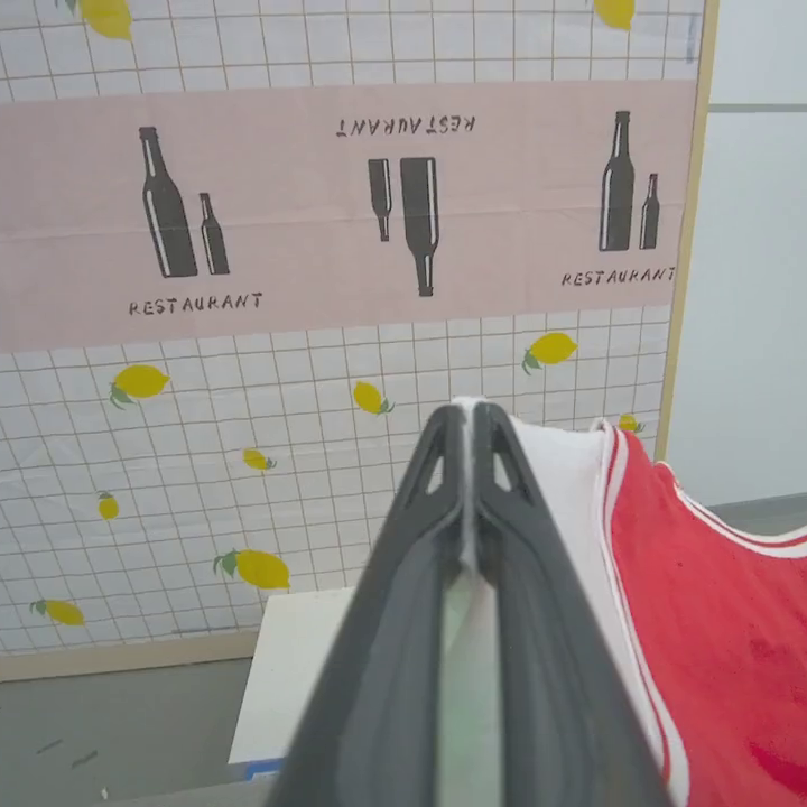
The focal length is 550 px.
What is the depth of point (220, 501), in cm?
84.8
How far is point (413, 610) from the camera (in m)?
0.066
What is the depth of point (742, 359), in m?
1.088
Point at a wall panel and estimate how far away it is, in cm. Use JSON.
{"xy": [182, 223], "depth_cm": 68.4}
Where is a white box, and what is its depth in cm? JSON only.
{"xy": [294, 662], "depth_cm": 81.9}
